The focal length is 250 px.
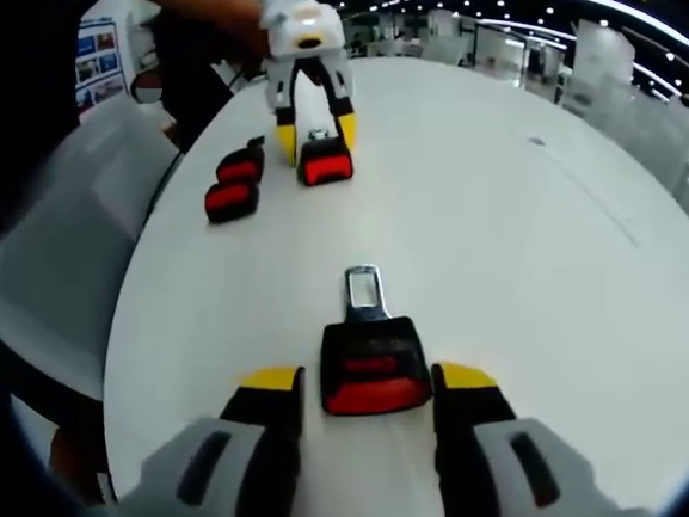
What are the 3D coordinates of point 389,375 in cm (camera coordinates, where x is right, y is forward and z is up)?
(1.8, 9.5, -4.8)

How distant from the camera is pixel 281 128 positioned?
0.240m

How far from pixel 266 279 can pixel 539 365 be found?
197 millimetres

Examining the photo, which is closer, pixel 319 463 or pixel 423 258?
pixel 319 463

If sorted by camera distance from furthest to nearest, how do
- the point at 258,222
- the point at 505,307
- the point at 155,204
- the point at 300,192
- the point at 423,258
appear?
1. the point at 155,204
2. the point at 300,192
3. the point at 258,222
4. the point at 423,258
5. the point at 505,307

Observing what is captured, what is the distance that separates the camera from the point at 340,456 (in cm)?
10.0

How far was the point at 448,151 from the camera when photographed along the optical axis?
0.285m

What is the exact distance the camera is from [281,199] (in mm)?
241

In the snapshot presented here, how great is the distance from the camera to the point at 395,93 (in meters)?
0.499

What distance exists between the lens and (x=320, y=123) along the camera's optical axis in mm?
382

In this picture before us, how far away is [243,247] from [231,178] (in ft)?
0.275

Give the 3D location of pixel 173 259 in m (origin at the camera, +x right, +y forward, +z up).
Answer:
(-0.166, 0.204, -0.001)

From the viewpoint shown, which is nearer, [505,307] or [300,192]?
[505,307]

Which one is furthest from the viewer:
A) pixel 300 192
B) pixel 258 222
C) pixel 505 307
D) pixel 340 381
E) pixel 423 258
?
pixel 300 192

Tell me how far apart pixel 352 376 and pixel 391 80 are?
807 millimetres

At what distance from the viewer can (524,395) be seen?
104mm

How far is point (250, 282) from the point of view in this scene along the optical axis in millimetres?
179

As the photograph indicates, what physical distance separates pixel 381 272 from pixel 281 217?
0.108m

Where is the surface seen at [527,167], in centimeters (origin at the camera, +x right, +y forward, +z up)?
(24.3, 25.7, 12.2)

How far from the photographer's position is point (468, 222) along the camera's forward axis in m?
0.198

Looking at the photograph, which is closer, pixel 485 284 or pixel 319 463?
pixel 319 463

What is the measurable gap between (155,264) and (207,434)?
8.53 inches

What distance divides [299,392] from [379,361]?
1.42 inches
